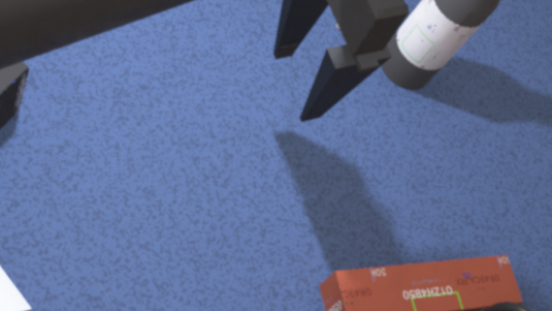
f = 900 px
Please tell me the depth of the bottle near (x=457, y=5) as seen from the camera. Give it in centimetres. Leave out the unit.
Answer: 84.6
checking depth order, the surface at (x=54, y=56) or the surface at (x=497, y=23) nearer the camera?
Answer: surface at (x=54, y=56)
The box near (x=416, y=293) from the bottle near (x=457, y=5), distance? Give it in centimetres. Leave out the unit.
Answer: 27.0
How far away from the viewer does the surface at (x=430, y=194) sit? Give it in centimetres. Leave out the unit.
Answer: 90.3
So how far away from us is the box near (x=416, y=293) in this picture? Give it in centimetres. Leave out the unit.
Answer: 79.7
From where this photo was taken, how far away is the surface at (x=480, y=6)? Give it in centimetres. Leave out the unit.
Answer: 84.2
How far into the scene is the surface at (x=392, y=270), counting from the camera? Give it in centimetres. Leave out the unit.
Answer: 80.0
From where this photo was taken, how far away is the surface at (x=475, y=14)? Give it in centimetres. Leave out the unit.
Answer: 84.9
